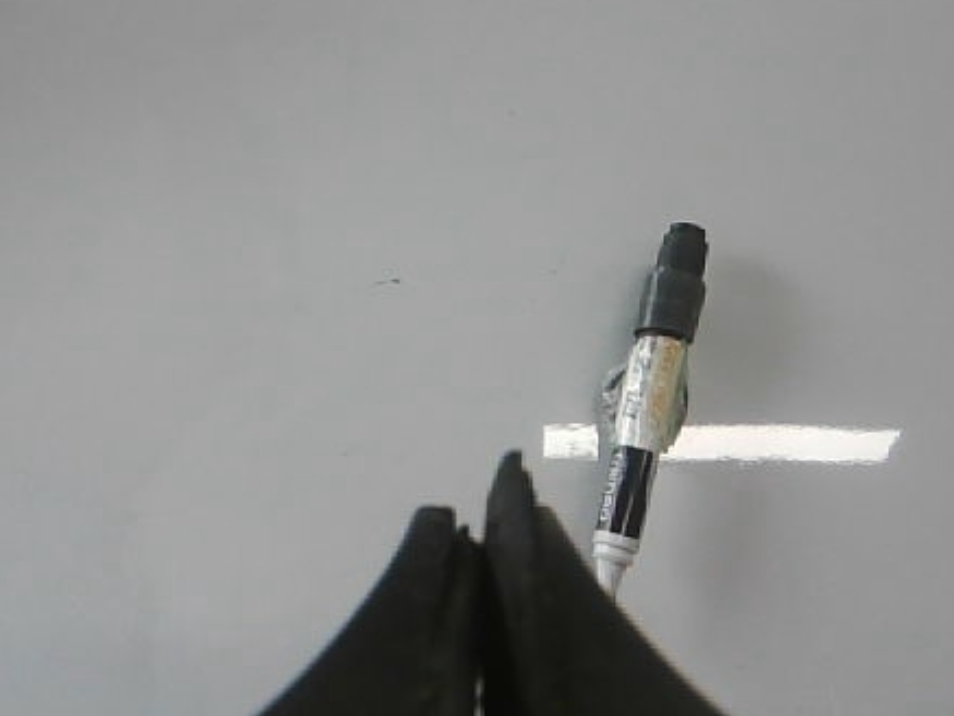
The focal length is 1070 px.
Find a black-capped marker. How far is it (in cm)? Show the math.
Location: (651, 398)
Endpoints: (603, 402), (686, 414)
Size in pixels = sqrt((686 - 603)^2 + (414 - 402)^2) = 84 px
Real size: about 2.8 cm
Distance from the camera = focal length * real size / size in pixels = 1070 * 2.8 / 84 = 35.7 cm
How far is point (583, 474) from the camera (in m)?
0.367
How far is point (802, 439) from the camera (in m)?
0.370
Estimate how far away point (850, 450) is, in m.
0.370
